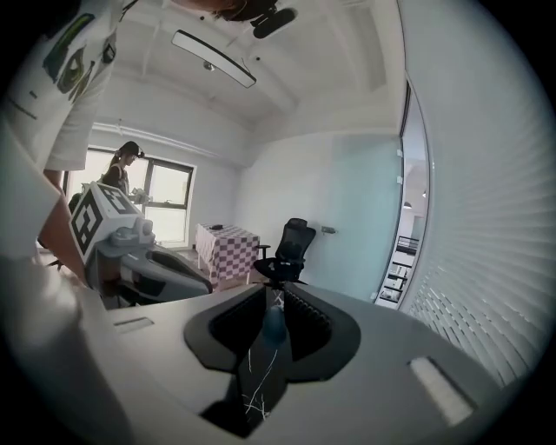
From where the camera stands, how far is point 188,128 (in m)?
1.92

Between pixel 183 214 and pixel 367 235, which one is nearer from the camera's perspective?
pixel 367 235

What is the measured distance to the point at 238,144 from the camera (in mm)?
2803

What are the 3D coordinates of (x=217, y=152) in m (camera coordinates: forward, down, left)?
(2.368, -1.360, 1.237)

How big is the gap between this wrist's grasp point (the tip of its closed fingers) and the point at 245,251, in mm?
1656

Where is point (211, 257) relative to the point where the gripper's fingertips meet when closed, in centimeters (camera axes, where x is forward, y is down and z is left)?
(126.8, 38.6, 75.7)

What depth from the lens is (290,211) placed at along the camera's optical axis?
83.66 inches

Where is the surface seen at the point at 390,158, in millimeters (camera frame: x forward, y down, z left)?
(1253, -756, -1396)

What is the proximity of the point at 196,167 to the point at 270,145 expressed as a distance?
164.6cm

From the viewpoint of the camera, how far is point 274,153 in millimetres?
2428

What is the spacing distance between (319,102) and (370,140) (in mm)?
1363

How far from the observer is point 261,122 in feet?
9.21

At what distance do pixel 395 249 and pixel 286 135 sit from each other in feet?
8.49

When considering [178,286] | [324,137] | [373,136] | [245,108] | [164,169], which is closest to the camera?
[178,286]

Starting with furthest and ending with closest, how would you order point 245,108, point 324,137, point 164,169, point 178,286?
point 245,108 > point 164,169 > point 324,137 > point 178,286

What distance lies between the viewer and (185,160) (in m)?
2.26

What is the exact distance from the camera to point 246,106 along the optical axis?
2.36 metres

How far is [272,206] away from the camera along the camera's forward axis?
2367 mm

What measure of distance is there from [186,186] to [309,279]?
3.08m

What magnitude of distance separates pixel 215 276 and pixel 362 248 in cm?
181.0

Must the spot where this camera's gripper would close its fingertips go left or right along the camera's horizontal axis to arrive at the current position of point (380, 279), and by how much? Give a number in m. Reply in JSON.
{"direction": "right", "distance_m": 1.249}

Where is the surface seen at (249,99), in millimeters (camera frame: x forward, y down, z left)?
(2152, -2511, 600)

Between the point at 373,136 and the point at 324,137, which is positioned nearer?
the point at 373,136

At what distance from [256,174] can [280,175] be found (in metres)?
0.66

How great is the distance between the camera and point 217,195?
2.88m

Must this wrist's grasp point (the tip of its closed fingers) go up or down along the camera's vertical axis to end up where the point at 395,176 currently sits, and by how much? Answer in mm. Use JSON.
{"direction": "up", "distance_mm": 564}

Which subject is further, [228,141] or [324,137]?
[228,141]
